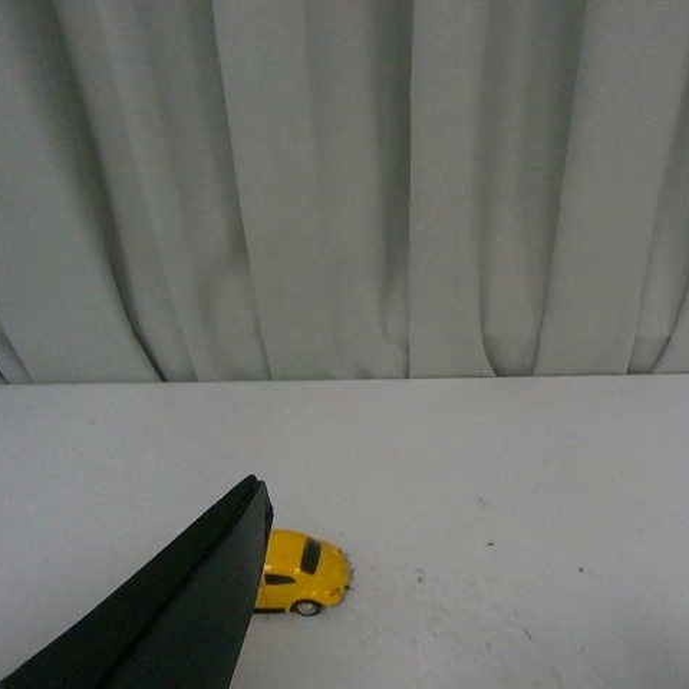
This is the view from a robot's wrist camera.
Along the approach axis only, how far from the fingertips to the toy (centimetres)? Answer in JSON.
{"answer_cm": 14}
Which way is the toy, left or right of the gripper jaws? Answer in JSON.
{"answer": "left"}
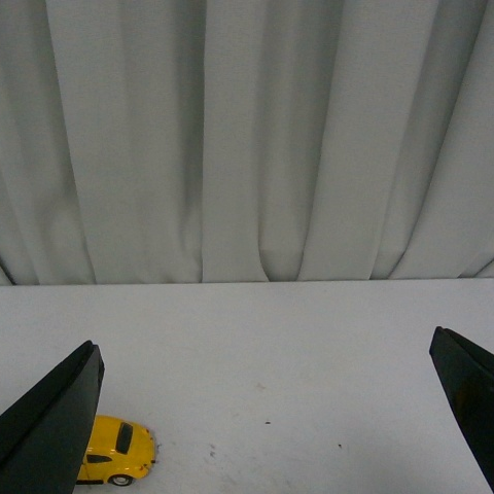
Along the approach axis only, how far from the fingertips to the yellow beetle toy at (117, 450) (centimetres)? Answer in JSON.
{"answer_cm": 13}
Which way is the yellow beetle toy at (117, 450), left or right of the gripper jaws? Answer in JSON.
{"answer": "left"}
